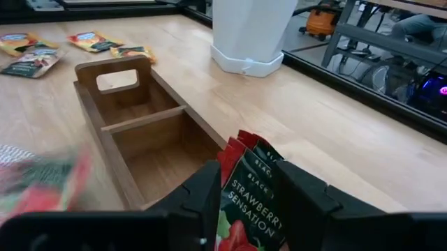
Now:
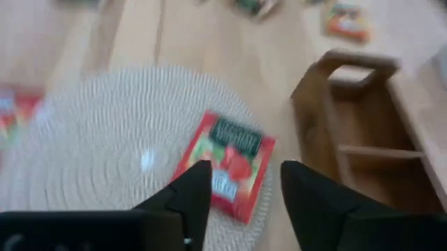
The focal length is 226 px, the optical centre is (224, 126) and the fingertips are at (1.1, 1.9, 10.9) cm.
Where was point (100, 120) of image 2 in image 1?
out of view
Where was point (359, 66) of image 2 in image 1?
[119, 71]
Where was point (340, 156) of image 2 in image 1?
[104, 136]
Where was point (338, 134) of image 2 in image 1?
[101, 121]
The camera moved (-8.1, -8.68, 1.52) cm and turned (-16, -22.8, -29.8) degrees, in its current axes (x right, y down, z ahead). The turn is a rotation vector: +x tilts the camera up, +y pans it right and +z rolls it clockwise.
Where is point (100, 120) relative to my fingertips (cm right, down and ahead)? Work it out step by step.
Match in image 1: out of view, so can't triangulate
Depth ~ 18.1 cm
Right of the camera = (x - centre x) * depth / focal length = (100 - 224) * 18.1 / 226 = -9.9 cm
Down from the camera = (y - centre y) * depth / focal length = (120 - 126) * 18.1 / 226 = -0.5 cm
From the fingertips = (right, down, depth) - fingertips = (-9.9, -0.5, 18.1) - (1.1, 1.9, 10.9) = (-11.0, -2.4, 7.2) cm
Between the fingers? no
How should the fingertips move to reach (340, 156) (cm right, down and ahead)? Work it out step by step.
Match in image 1: (104, 136)
Lens distortion: small
With the camera's turn undone = (104, 136) rotated by (16, 22.8, 29.8) degrees = (223, 40)
Disparity in x = 223 - 340 = -117 px
Pixels from centre = 223 - 224 = -1 px
Depth = (focal length * move right - pixels from centre * move ahead) / disparity = (226 * (-8.1) - (-1) * 1.52) / (-117) = (-1830.6 - (-1.52)) / (-117) = -1829.08 / (-117) = 15.6 cm
Right of the camera = (x - centre x) * depth / focal length = (340 - 224) * 15.6 / 226 = 8.0 cm
Down from the camera = (y - centre y) * depth / focal length = (156 - 126) * 15.6 / 226 = 2.1 cm
From the fingertips = (right, down, depth) - fingertips = (8.0, 2.1, 15.6) - (1.1, 1.9, 10.9) = (6.9, 0.2, 4.7) cm
Between the fingers? no
